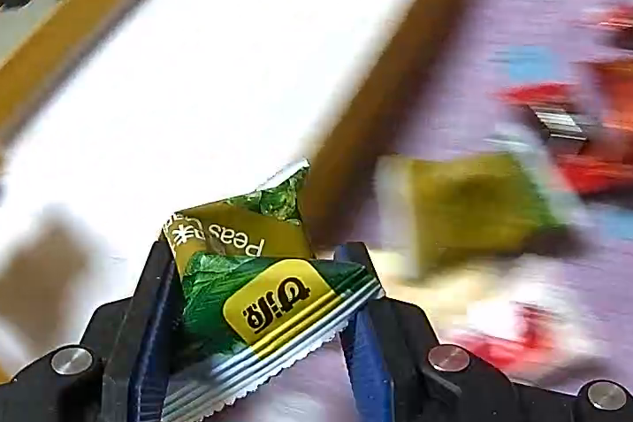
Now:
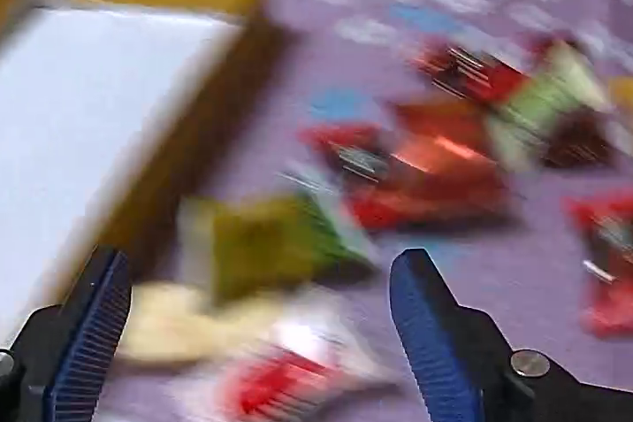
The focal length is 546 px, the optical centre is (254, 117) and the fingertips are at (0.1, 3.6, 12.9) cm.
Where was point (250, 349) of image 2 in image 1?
[460, 320]
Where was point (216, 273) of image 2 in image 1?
[420, 237]
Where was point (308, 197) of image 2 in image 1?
[514, 160]
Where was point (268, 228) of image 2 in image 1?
[478, 190]
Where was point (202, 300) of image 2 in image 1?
[406, 266]
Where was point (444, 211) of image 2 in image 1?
out of view
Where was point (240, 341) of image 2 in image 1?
[452, 310]
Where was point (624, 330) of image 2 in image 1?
out of view
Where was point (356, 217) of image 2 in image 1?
[567, 182]
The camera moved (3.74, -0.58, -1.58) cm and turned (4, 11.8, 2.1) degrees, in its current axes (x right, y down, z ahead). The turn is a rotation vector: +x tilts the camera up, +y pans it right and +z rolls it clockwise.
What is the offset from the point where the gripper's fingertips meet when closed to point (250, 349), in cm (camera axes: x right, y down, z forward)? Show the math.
Same point in image 1: (460, 320)
Lens distortion: too large to triangulate
Depth ≈ 18.4 cm
Right of the camera ≈ -0.1 cm
Down from the camera ≈ 8.3 cm
Offset = (right, down, depth) - fingertips = (-0.1, 8.3, 18.4) - (0.1, 3.6, 12.9) = (-0.2, 4.7, 5.5) cm
Would the fingertips close on that exact spot? no
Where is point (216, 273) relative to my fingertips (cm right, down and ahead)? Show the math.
Same point in image 1: (420, 237)
Lens distortion: too large to triangulate
Depth ≈ 20.1 cm
Right of the camera ≈ -1.4 cm
Down from the camera ≈ 5.9 cm
Offset = (right, down, depth) - fingertips = (-1.4, 5.9, 20.1) - (0.1, 3.6, 12.9) = (-1.5, 2.3, 7.2) cm
Would the fingertips close on that exact spot? no
